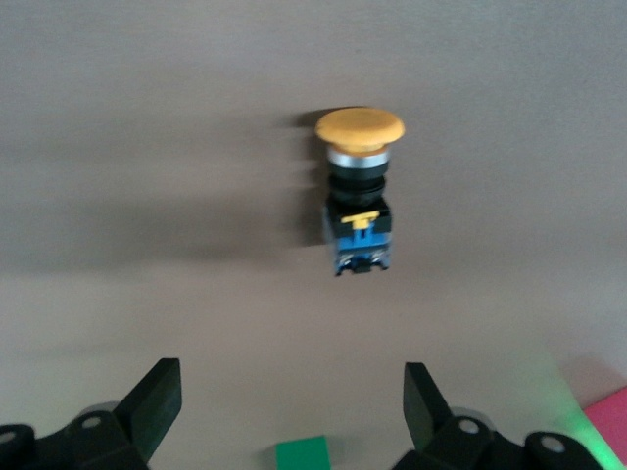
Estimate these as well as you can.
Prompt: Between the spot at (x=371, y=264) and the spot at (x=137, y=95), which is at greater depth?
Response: the spot at (x=371, y=264)

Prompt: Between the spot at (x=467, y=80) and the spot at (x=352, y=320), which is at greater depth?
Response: the spot at (x=352, y=320)

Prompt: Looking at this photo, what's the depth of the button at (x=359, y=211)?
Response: approximately 0.18m

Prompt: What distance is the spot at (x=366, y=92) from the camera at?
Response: approximately 0.18m

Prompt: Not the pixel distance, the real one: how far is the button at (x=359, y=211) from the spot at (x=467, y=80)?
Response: approximately 0.08m

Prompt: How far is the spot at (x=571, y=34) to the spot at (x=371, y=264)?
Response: approximately 0.14m

